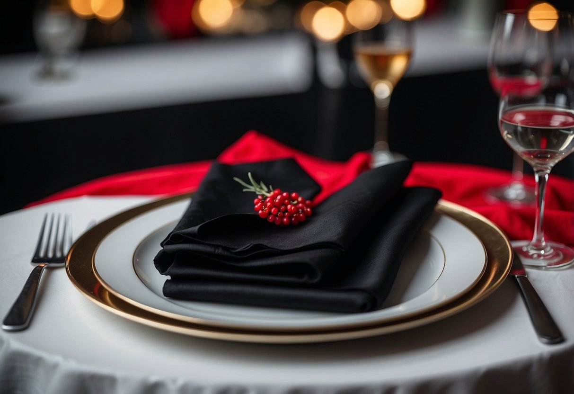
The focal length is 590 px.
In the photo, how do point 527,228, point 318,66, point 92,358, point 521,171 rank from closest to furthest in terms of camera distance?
point 92,358
point 527,228
point 521,171
point 318,66

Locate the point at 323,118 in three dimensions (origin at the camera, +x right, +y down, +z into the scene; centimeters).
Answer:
(17, -38, 282)

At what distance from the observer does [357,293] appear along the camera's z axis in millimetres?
532

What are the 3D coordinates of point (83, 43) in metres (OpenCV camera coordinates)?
(-1.05, -0.79, 3.02)

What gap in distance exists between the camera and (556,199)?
1.05 metres

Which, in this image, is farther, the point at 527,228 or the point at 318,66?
the point at 318,66

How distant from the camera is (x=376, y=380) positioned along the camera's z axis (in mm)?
478

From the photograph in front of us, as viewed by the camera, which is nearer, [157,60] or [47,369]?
[47,369]

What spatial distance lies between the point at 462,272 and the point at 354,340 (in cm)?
15

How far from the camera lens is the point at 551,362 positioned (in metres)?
0.52

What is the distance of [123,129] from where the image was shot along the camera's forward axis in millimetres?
2568

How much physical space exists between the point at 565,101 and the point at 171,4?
3020 mm

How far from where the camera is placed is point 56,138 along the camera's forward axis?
2383 mm

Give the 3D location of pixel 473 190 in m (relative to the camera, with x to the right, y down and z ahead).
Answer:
(0.36, -0.01, 1.14)

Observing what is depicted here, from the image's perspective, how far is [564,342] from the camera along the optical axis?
1.74ft

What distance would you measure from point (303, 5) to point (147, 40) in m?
1.19

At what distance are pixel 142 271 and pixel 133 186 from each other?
1.76ft

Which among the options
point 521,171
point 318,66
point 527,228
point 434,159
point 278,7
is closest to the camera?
point 527,228

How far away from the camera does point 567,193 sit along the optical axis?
43.0 inches

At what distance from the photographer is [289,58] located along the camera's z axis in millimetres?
2990

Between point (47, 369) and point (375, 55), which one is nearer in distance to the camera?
point (47, 369)

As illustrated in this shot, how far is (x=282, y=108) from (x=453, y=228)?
2276 mm

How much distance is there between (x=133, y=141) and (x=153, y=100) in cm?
37
